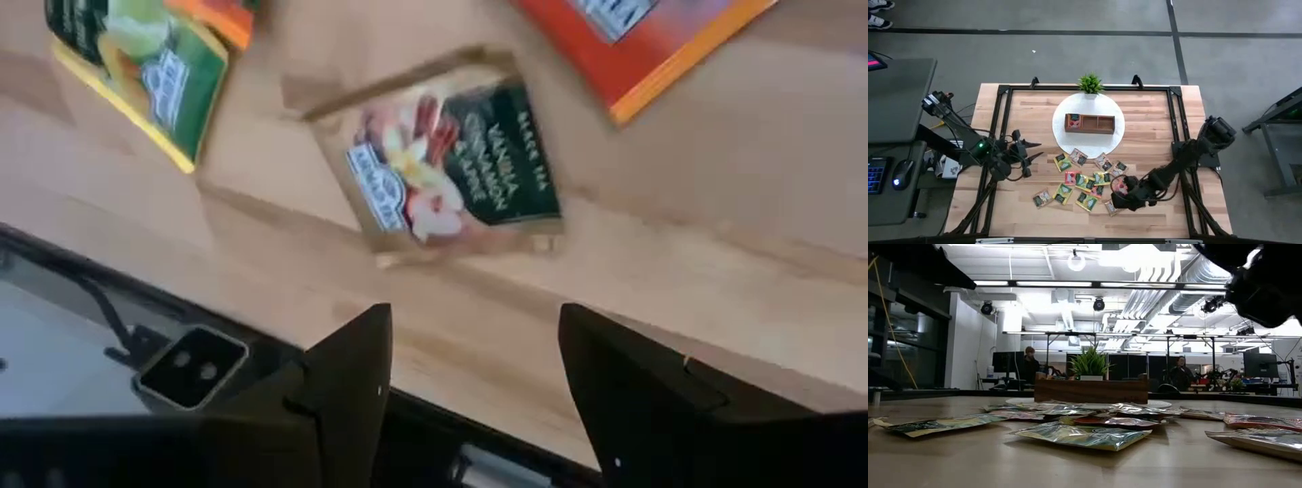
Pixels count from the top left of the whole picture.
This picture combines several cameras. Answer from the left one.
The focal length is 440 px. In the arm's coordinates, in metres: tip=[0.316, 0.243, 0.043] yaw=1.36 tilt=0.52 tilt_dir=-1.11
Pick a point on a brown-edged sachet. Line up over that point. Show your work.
Brown-edged sachet: at (447, 166)
Where the gripper would land: (533, 220)
Offset right in the image ≈ -0.030 m
Offset up in the image ≈ 0.014 m
Image right, in the arm's axes = (cos(yaw), sin(yaw)) = (cos(1.36), sin(1.36)) = (0.209, 0.978)
Image up, in the arm's axes = (-sin(yaw), cos(yaw)) = (-0.978, 0.209)
Move = offset right · image right + offset up · image up = -0.030 · (0.209, 0.978) + 0.014 · (-0.978, 0.209) = (-0.020, -0.026) m
Goal = tip + move = (0.316, 0.243) + (-0.020, -0.026) = (0.296, 0.217) m
Distance to move = √((-0.020)² + (-0.026)²) = 0.033 m
Lined up to begin with (within 0.02 m)? 0.033 ≥ 0.02, so no
